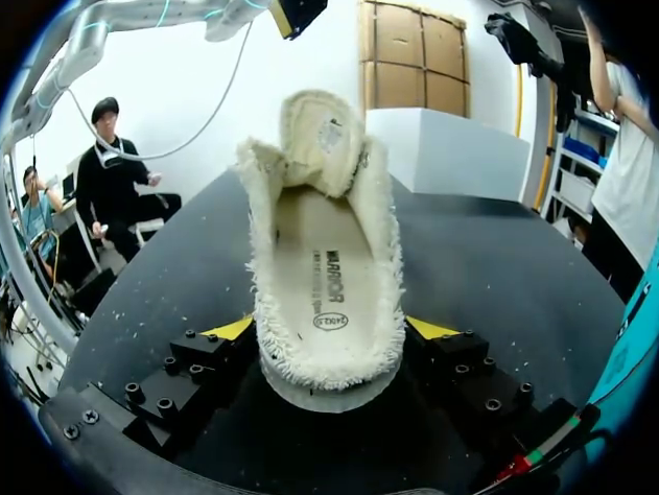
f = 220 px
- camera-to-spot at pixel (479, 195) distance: 0.347 meters
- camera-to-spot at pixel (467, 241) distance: 0.216 meters
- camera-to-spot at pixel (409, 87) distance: 1.063 meters
